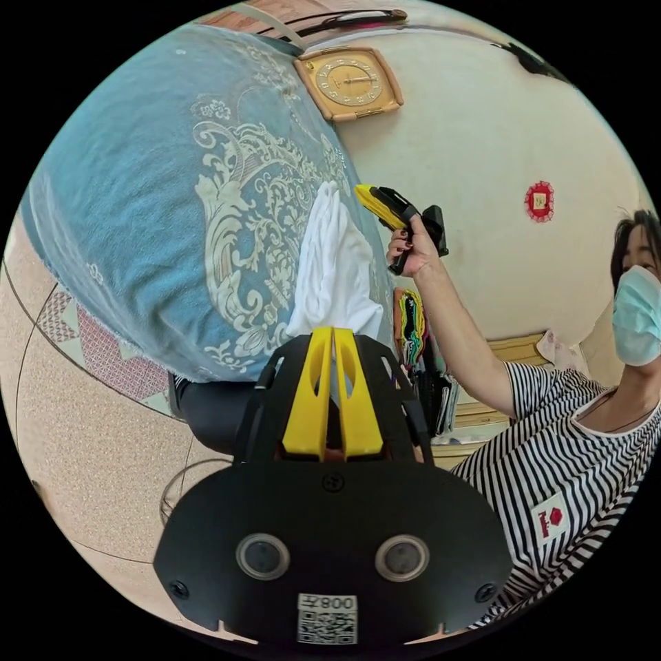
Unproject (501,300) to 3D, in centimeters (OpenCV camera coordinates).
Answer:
(167.7, -35.7, 146.0)

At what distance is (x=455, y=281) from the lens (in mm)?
1428

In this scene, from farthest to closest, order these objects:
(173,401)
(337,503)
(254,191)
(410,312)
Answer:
(410,312)
(173,401)
(254,191)
(337,503)

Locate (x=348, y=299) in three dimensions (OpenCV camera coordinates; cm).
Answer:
(4.1, -9.1, 47.2)

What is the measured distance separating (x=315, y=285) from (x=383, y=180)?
1101 millimetres

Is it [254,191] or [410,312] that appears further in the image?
[410,312]

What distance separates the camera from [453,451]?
1.637 meters

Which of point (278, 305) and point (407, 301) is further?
point (407, 301)

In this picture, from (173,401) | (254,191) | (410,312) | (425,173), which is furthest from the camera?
(410,312)

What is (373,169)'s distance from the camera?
34.19 inches

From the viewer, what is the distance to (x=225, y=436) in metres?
0.309

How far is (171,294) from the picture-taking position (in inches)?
5.43

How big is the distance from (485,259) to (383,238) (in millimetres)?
867

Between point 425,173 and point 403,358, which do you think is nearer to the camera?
point 425,173

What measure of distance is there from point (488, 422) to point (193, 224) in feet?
8.347

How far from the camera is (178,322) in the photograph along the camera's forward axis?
0.532ft

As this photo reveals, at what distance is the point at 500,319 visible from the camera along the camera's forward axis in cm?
166.5

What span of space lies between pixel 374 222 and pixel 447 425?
1.486 m

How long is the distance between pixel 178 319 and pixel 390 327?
1129 millimetres

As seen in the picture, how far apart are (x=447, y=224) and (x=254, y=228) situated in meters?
1.376

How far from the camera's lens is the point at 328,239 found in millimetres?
355

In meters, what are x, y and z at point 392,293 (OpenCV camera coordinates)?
(0.492, -0.348, 1.502)

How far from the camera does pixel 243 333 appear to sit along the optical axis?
0.663 feet
